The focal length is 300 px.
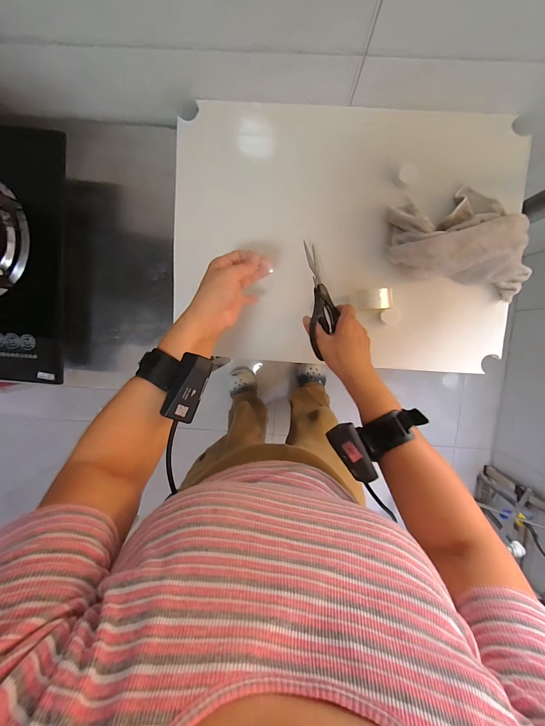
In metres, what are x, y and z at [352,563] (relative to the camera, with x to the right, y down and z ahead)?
(0.058, 0.145, 0.215)

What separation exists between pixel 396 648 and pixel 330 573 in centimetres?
5.0

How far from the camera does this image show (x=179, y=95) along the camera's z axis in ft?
1.70

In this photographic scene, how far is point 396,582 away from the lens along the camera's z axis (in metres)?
0.21

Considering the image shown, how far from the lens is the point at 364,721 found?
0.14m

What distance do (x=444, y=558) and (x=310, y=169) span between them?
616mm

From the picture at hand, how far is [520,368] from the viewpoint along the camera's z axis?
3.828 ft

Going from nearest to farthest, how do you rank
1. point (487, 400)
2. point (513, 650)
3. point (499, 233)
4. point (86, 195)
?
point (513, 650), point (499, 233), point (86, 195), point (487, 400)

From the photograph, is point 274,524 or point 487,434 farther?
point 487,434

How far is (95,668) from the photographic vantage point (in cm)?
14.3

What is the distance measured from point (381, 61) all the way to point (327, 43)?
0.259ft

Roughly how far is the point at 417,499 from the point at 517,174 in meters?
0.53

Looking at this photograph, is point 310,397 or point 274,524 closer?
point 274,524

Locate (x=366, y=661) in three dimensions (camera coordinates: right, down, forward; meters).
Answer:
(0.053, 0.167, 0.166)

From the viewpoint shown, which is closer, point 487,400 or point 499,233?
point 499,233

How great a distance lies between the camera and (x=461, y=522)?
0.29m

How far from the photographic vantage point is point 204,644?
0.520ft

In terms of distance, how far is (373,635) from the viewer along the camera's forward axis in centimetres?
17.8

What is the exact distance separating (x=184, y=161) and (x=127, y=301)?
264mm

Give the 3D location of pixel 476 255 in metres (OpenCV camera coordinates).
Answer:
(0.317, -0.167, 0.461)

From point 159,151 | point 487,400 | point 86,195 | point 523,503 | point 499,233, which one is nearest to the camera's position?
point 499,233

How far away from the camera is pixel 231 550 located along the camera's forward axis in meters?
0.21

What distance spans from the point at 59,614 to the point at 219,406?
101.8 cm
